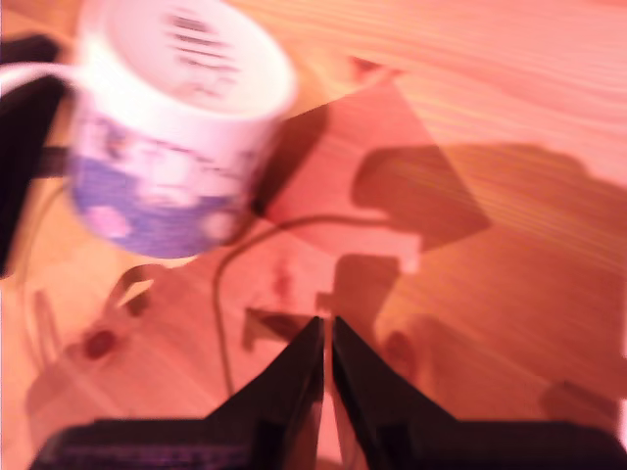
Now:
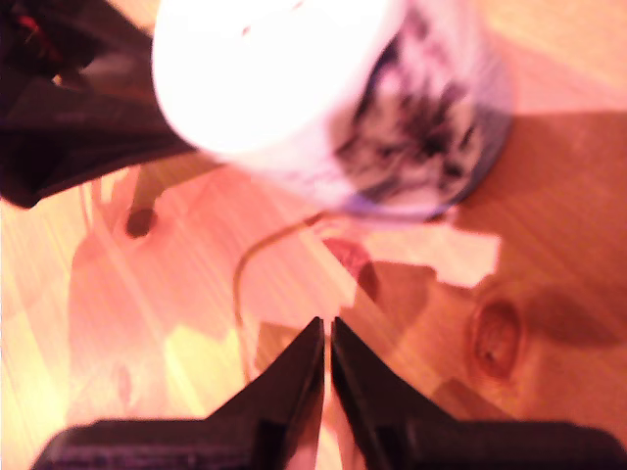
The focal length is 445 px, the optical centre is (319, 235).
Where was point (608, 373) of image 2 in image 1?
[473, 364]
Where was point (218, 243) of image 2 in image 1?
[175, 345]
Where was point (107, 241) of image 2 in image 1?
[71, 369]
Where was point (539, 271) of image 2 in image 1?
[413, 305]
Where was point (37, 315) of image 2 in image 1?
[15, 457]
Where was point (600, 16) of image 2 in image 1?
[404, 127]
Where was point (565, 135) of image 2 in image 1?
[404, 209]
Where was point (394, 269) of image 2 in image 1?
hidden
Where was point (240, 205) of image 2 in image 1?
[187, 308]
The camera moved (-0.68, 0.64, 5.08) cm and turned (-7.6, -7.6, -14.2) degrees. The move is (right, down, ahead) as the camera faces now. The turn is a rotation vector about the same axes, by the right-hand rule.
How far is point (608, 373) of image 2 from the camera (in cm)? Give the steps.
Same point in image 1: (473, 364)
Lens distortion: small
Without the rotation = (473, 364) rotated by (7.6, 7.6, 14.2) degrees = (505, 349)
Disparity in x = 505 - 608 = -103 px
Pixels from centre = 505 - 319 = 186 px
Depth = (focal length * move right - pixels from centre * move ahead) / disparity = (445 * (-0.68) - 186 * 5.08) / (-103) = (-302.6 - 944.88) / (-103) = -1247.48 / (-103) = 12.1 cm
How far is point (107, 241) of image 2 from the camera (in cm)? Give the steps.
Same point in image 1: (71, 369)
Lens distortion: small
Without the rotation = (71, 369) rotated by (7.6, 7.6, 14.2) degrees = (132, 249)
Disparity in x = 132 - 107 = 25 px
Pixels from centre = 132 - 319 = -187 px
Depth = (focal length * move right - pixels from centre * move ahead) / disparity = (445 * (-0.68) - (-187) * 5.08) / 25 = (-302.6 - (-949.96)) / 25 = 647.36 / 25 = 25.9 cm
